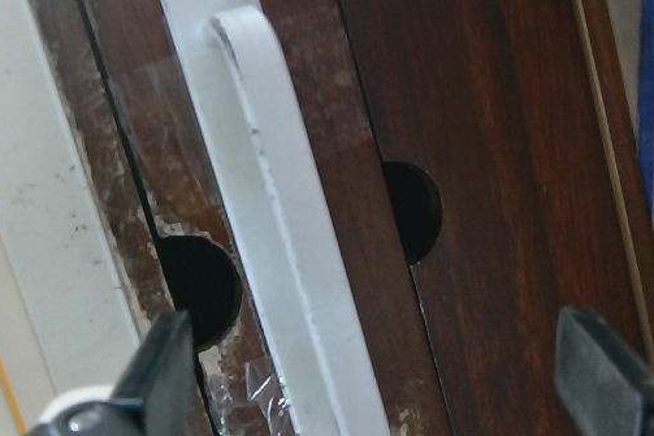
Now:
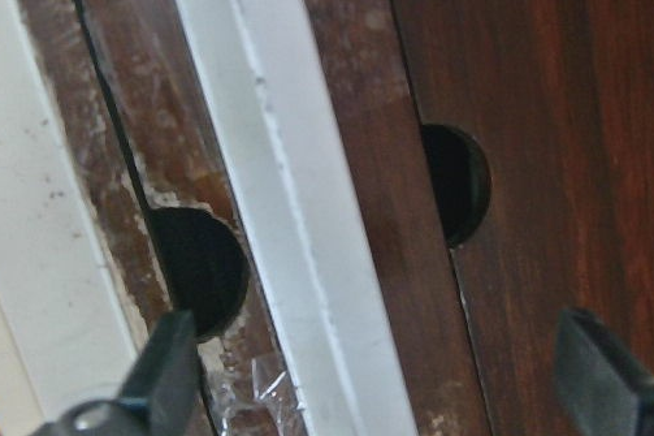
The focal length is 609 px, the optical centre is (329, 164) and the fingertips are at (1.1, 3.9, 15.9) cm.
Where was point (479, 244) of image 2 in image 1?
[434, 260]
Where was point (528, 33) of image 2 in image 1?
[467, 85]
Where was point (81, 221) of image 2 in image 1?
[101, 250]
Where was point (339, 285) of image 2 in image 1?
[319, 292]
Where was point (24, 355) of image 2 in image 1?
[51, 366]
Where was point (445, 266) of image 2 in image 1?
[406, 279]
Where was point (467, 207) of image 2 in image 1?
[424, 230]
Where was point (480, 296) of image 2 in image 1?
[436, 304]
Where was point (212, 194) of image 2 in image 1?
[211, 224]
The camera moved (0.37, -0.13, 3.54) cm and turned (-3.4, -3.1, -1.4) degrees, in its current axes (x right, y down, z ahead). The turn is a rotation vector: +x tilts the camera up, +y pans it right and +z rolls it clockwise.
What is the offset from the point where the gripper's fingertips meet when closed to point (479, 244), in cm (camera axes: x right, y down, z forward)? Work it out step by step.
Same point in image 1: (434, 260)
Lens distortion: small
Without the rotation = (434, 260) rotated by (3.4, 3.1, 1.4) degrees = (465, 227)
Disparity in y = 227 - 244 = -17 px
Pixels from centre = 227 - 164 = 63 px
Depth = (focal length * move down - pixels from centre * move ahead) / disparity = (609 * (-0.13) - 63 * 3.54) / (-17) = (-79.17 - 223.02) / (-17) = -302.19 / (-17) = 17.8 cm
Right of the camera = (x - centre x) * depth / focal length = (479 - 329) * 17.8 / 609 = 4.4 cm
Down from the camera = (y - centre y) * depth / focal length = (244 - 164) * 17.8 / 609 = 2.3 cm
Offset = (right, down, depth) - fingertips = (4.4, 2.3, 17.8) - (1.1, 3.9, 15.9) = (3.3, -1.6, 1.9) cm
Between the fingers? no
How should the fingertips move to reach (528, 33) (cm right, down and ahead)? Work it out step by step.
Same point in image 1: (467, 85)
Lens distortion: small
Without the rotation = (467, 85) rotated by (3.4, 3.1, 1.4) degrees = (506, 50)
Disparity in x = 506 - 528 = -22 px
Pixels from centre = 506 - 329 = 177 px
Depth = (focal length * move right - pixels from centre * move ahead) / disparity = (609 * 0.37 - 177 * 3.54) / (-22) = (225.33 - 626.58) / (-22) = -401.25 / (-22) = 18.2 cm
Right of the camera = (x - centre x) * depth / focal length = (528 - 329) * 18.2 / 609 = 5.9 cm
Down from the camera = (y - centre y) * depth / focal length = (33 - 164) * 18.2 / 609 = -3.9 cm
Offset = (right, down, depth) - fingertips = (5.9, -3.9, 18.2) - (1.1, 3.9, 15.9) = (4.8, -7.8, 2.3) cm
Between the fingers? no
